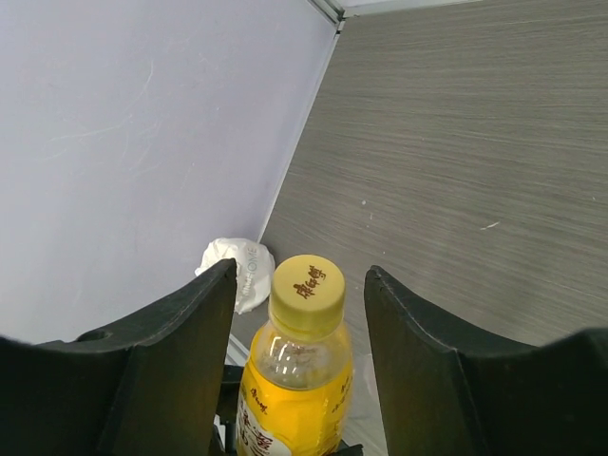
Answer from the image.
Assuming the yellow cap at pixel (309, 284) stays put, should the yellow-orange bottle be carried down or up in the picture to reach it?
Up
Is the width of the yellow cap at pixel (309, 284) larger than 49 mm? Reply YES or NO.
NO
